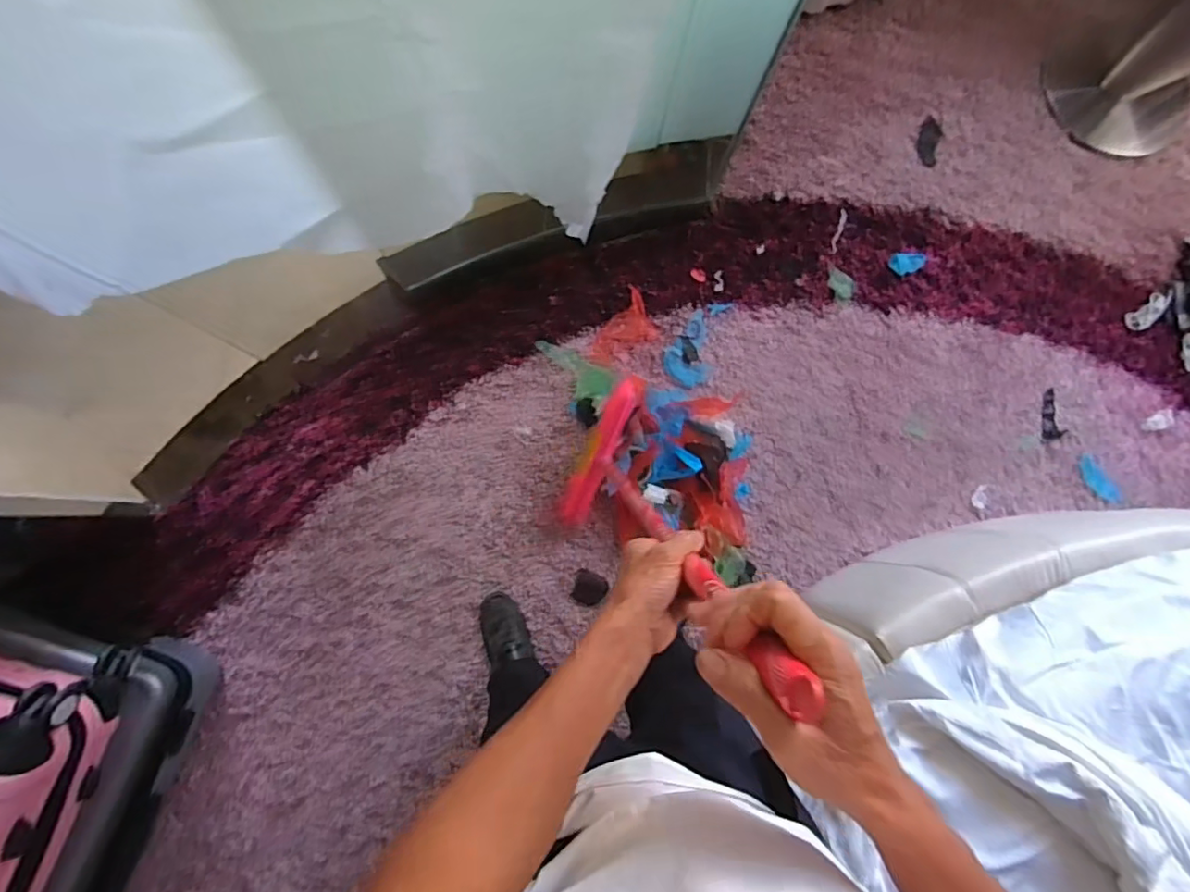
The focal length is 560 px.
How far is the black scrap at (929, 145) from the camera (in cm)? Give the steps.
Opposite edges: (934, 118), (922, 165)
Physical size ≈ 12.2 cm
Size in the image = √((934 - 922)² + (165 - 118)²) = 49 px
Distance from the camera = focal length · physical size / size in the image = 560 · 12.2 / 49 = 139.4 cm
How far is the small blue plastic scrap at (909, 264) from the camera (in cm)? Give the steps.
Opposite edges: (887, 263), (926, 263)
Physical size ≈ 9.4 cm
Size in the image = 926 - 887 = 39 px
Distance from the camera = focal length · physical size / size in the image = 560 · 9.4 / 39 = 135.0 cm
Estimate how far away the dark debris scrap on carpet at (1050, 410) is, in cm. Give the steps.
Opposite edges: (1044, 391), (1059, 439)
Physical size ≈ 11.9 cm
Size in the image = √((1059 - 1044)² + (439 - 391)²) = 50 px
Distance from the camera = focal length · physical size / size in the image = 560 · 11.9 / 50 = 133.3 cm
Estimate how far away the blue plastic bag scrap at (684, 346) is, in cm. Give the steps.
Opposite edges: (695, 310), (699, 386)
Physical size ≈ 17.4 cm
Size in the image = √((699 - 695)² + (386 - 310)²) = 76 px
Distance from the camera = focal length · physical size / size in the image = 560 · 17.4 / 76 = 128.2 cm
